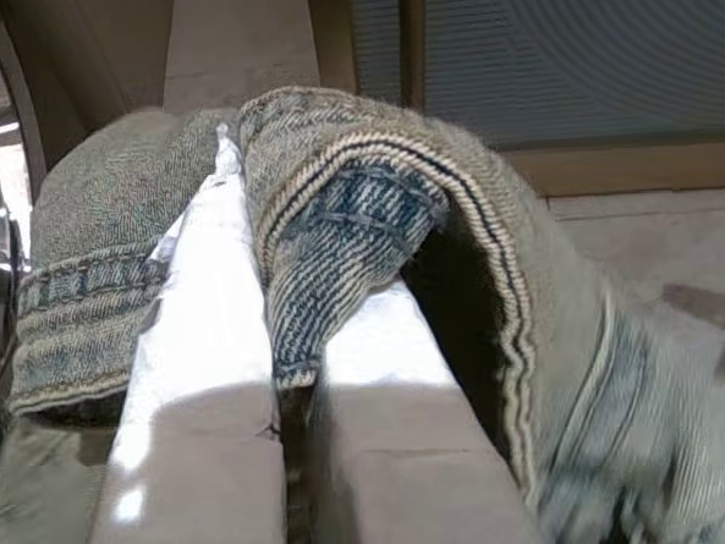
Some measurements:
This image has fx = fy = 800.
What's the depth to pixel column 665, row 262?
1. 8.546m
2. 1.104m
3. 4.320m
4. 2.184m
2
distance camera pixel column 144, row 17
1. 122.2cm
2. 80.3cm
1
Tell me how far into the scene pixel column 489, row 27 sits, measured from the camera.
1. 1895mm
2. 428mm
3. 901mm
3
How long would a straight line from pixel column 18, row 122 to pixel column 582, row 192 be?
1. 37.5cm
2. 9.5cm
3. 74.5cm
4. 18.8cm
3
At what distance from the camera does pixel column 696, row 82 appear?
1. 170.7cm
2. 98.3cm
2
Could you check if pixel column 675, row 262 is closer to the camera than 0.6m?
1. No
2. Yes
1
